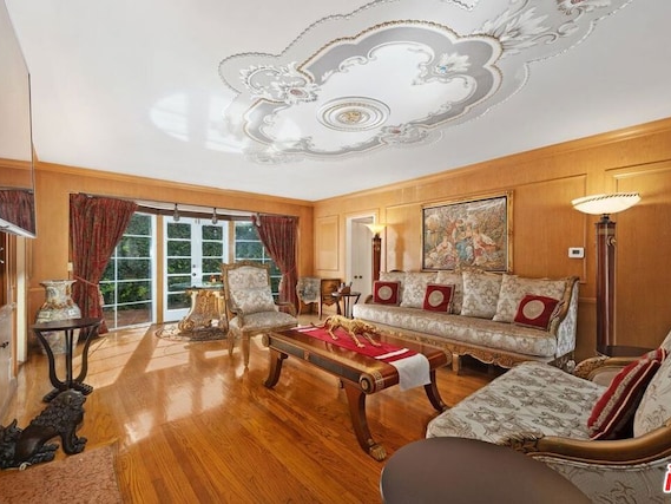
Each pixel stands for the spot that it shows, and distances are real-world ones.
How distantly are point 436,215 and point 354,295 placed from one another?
1.97 meters

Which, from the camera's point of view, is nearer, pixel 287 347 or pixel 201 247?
pixel 287 347

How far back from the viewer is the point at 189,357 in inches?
152

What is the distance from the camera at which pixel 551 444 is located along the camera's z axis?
3.65 ft

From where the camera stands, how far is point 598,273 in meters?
2.97

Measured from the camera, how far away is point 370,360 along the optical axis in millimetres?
2217

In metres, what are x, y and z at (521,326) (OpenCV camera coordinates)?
(1.89, 0.75, 3.16)

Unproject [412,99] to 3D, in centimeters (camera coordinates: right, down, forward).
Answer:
(61, -120, 248)

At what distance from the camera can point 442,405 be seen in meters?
2.49

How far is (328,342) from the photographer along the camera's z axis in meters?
2.65

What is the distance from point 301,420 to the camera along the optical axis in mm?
2362

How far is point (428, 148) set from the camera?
3.64 metres

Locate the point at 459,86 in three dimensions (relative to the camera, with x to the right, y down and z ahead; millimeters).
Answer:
(906, -1204, 2292)

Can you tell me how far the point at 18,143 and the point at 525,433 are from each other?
8.14 ft

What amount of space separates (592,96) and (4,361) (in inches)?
192

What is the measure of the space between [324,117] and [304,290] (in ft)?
14.4

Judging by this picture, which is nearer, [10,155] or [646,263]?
[10,155]

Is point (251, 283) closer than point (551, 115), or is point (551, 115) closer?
point (551, 115)

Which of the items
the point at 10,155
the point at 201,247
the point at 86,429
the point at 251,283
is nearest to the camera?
the point at 10,155

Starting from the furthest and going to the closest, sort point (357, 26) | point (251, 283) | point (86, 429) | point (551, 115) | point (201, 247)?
point (201, 247), point (251, 283), point (551, 115), point (86, 429), point (357, 26)

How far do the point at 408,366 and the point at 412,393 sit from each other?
2.77ft

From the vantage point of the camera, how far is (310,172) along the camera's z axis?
4.69 metres

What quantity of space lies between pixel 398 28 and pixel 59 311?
15.4 feet
